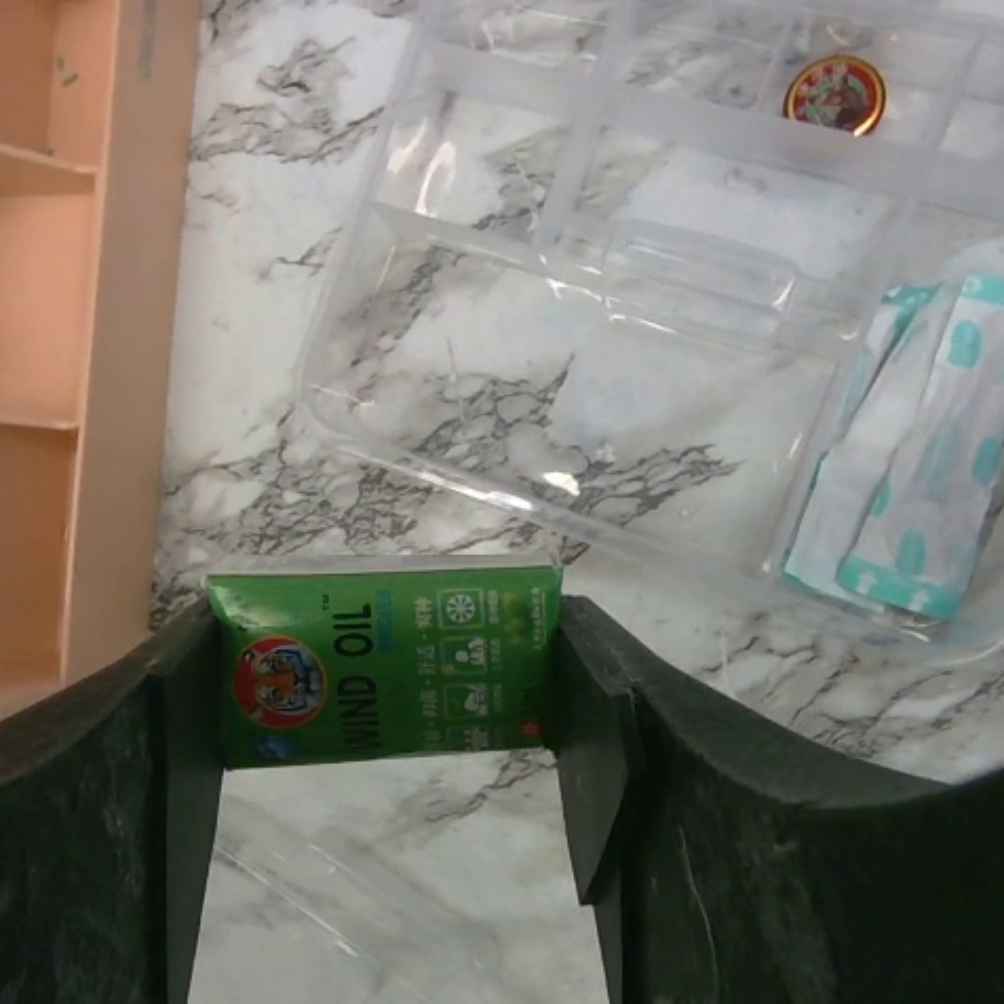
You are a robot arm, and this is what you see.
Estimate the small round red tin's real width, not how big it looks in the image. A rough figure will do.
1 in
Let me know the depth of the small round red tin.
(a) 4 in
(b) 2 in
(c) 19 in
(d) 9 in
d
